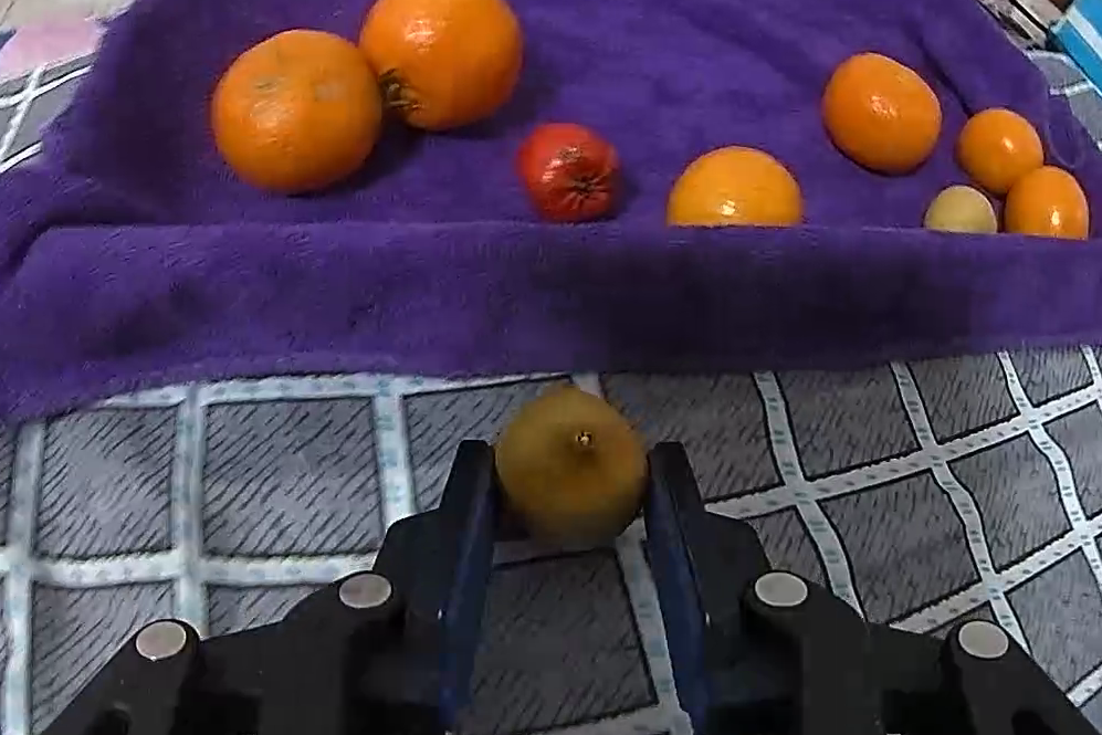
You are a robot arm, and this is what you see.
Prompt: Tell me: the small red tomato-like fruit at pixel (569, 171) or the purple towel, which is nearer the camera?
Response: the small red tomato-like fruit

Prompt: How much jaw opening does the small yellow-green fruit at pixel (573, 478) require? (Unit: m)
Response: ~0.028 meters

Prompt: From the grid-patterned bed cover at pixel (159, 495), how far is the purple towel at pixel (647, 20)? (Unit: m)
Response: ~0.218 meters

